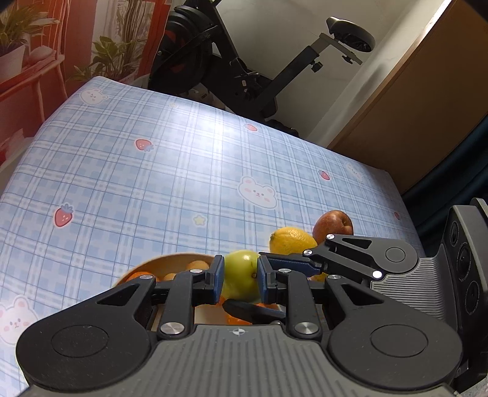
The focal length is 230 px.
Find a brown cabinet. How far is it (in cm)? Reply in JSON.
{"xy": [412, 107], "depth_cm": 46.7}
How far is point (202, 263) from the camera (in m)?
0.226
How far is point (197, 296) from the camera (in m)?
0.099
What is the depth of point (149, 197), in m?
0.271
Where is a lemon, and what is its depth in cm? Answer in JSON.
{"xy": [293, 241], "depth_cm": 25.9}
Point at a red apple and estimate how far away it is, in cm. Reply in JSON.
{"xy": [334, 224], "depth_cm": 29.9}
